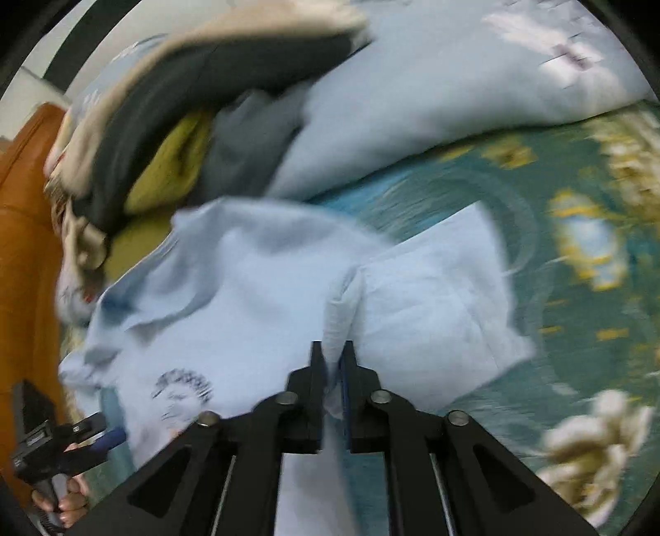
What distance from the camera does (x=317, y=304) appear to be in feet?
0.49

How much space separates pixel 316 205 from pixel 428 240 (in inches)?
3.98

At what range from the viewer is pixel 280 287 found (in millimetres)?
160

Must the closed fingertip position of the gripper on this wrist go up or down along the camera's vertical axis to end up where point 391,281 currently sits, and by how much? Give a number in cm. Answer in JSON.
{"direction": "up", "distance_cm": 3.6}

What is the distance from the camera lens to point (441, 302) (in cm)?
12.4

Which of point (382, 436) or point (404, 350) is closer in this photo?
point (382, 436)

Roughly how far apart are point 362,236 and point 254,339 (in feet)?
0.33

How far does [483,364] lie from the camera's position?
11.6 centimetres

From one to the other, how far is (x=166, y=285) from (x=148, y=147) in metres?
0.13

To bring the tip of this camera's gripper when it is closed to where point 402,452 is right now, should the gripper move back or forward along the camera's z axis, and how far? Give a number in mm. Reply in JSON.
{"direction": "back", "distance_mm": 78}

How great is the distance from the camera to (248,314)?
0.17 metres

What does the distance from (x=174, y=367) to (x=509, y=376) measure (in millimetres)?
265

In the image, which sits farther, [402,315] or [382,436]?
[402,315]

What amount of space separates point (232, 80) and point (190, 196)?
10.6 cm

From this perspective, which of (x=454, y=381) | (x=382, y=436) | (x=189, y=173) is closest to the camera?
(x=382, y=436)

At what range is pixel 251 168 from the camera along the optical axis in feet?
0.55

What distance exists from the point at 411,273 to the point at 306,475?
162 mm

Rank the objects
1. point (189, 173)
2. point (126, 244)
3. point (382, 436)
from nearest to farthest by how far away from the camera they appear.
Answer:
point (382, 436)
point (189, 173)
point (126, 244)

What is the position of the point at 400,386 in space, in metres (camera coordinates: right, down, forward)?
(0.038, 0.056, 0.121)

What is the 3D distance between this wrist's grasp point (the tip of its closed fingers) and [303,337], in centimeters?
2.9

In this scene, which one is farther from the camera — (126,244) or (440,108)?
(126,244)

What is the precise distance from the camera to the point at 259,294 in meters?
0.17

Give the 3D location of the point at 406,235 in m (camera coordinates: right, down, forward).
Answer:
(0.055, -0.032, 0.170)

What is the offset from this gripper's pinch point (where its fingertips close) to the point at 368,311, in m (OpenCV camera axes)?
(0.019, -0.021, 0.002)

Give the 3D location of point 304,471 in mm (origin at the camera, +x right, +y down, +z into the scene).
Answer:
(-18, 142, 149)

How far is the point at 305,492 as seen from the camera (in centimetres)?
14.3

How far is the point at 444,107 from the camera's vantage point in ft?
0.47
